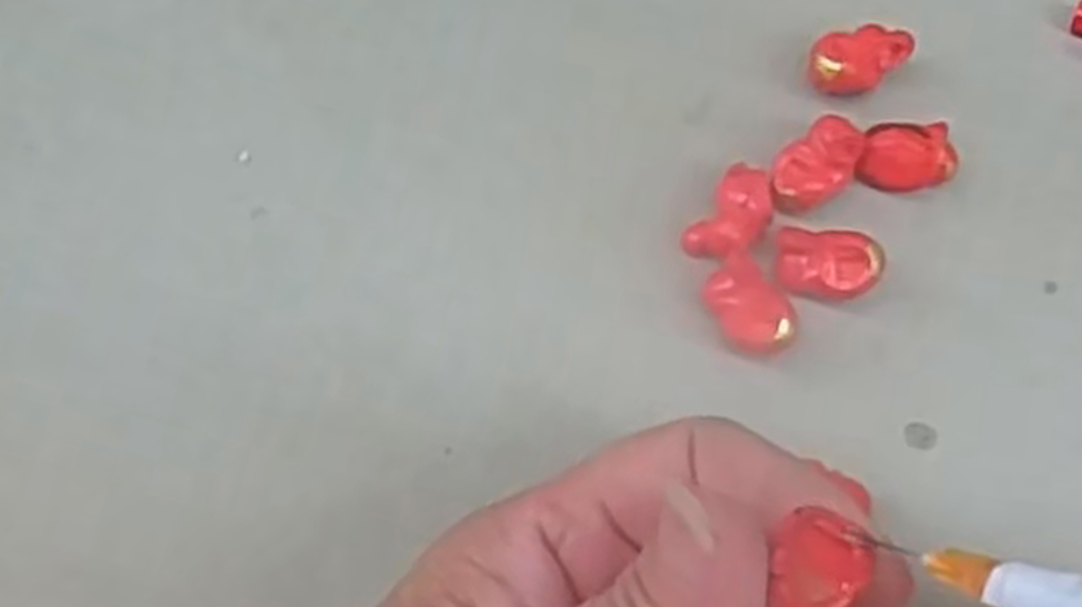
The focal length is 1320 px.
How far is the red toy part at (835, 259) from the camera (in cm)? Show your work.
Edge pixels: (773, 259), (884, 268)
Real size ~ 2.2 cm
Size in pixels = sqrt((884 - 773)**2 + (268 - 259)**2) = 111 px
Distance from the camera = focal length * real size / size in pixels = 1320 * 2.2 / 111 = 26.2 cm
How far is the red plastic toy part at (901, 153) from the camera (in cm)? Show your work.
Edge pixels: (858, 159), (958, 158)
Real size ~ 2.1 cm
Size in pixels = sqrt((958 - 858)**2 + (159 - 158)**2) = 100 px
Distance from the camera = focal length * real size / size in pixels = 1320 * 2.1 / 100 = 27.7 cm
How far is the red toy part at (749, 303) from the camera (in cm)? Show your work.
Edge pixels: (714, 270), (783, 346)
Real size ~ 2.1 cm
Size in pixels = sqrt((783 - 714)**2 + (346 - 270)**2) = 103 px
Distance from the camera = focal length * real size / size in pixels = 1320 * 2.1 / 103 = 26.9 cm
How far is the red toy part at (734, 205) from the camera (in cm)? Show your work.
Edge pixels: (762, 169), (701, 258)
Real size ~ 2.2 cm
Size in pixels = sqrt((762 - 701)**2 + (258 - 169)**2) = 108 px
Distance from the camera = focal length * real size / size in pixels = 1320 * 2.2 / 108 = 26.9 cm
